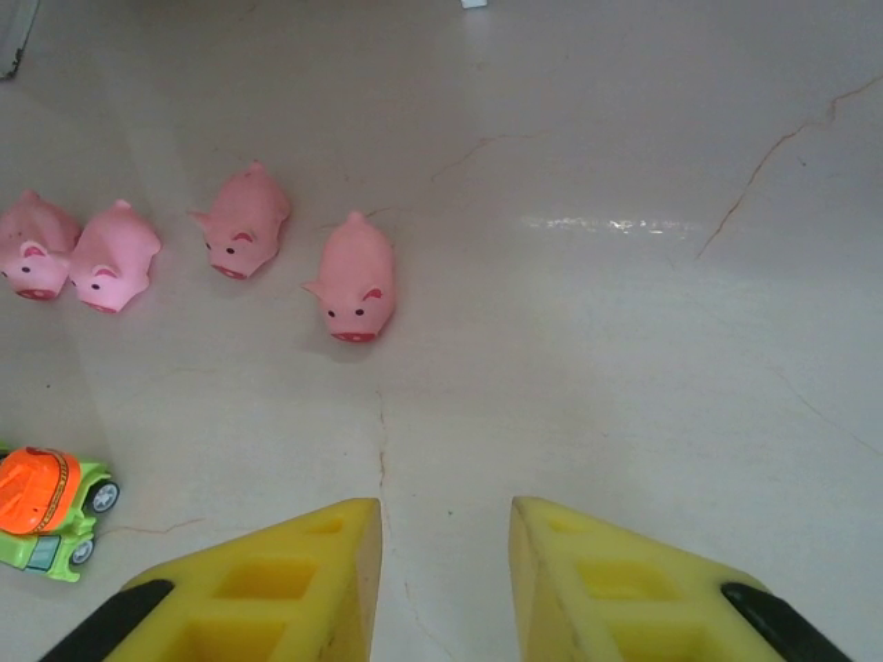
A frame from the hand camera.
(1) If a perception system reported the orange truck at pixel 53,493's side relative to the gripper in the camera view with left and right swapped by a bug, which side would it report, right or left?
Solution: Right
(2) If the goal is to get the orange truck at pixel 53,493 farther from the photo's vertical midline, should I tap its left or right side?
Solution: Right
